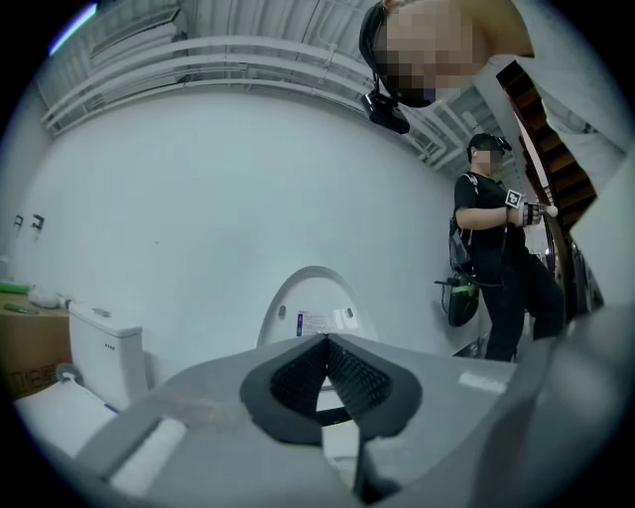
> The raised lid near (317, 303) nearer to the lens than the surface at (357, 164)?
Yes
